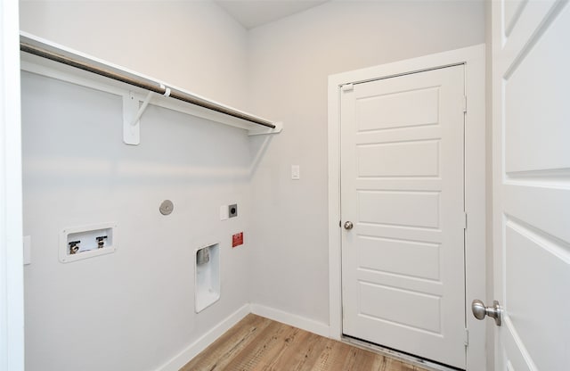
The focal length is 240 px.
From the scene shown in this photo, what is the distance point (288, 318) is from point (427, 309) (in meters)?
1.14

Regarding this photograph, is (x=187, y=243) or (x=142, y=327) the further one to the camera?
(x=187, y=243)

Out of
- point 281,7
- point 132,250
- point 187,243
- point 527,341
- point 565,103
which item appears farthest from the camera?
point 281,7

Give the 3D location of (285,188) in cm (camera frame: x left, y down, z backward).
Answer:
(0, 3, -220)

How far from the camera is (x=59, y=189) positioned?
1.11m

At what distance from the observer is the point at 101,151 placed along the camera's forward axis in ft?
4.10

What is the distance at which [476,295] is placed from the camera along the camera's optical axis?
1.54m

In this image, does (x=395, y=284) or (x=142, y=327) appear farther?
(x=395, y=284)

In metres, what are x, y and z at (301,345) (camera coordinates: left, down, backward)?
(-0.13, 1.26, -1.90)

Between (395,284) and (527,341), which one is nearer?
(527,341)

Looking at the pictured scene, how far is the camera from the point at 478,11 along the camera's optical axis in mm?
1500

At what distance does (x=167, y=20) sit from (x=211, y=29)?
1.41 ft

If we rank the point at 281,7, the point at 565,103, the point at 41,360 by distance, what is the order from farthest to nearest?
the point at 281,7, the point at 41,360, the point at 565,103

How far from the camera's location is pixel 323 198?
203 centimetres

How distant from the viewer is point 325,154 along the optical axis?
2.02 metres

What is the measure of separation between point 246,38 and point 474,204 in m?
2.37

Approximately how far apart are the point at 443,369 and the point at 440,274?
0.65m

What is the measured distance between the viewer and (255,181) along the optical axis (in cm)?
233

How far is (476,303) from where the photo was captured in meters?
0.77

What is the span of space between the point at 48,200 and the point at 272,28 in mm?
2131

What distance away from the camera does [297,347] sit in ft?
6.18

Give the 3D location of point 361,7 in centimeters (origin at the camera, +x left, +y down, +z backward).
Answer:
(-59, -137, -186)

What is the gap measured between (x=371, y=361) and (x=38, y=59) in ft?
8.26
